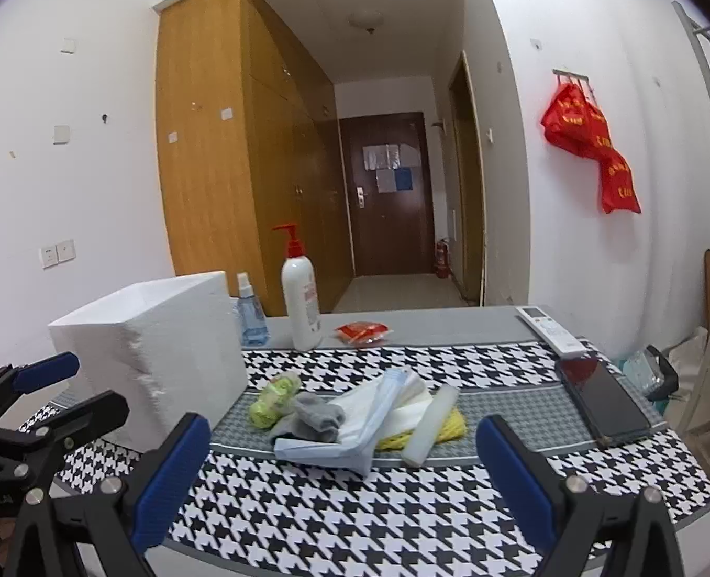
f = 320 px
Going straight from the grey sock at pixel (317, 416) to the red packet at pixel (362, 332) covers 24 cm.
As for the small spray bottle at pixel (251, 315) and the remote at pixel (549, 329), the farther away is the small spray bottle.
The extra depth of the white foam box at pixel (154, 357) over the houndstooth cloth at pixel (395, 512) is 4 cm.
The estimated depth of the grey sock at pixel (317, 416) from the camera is 26 cm.
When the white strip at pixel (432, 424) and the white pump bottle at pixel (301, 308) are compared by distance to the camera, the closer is the white strip.
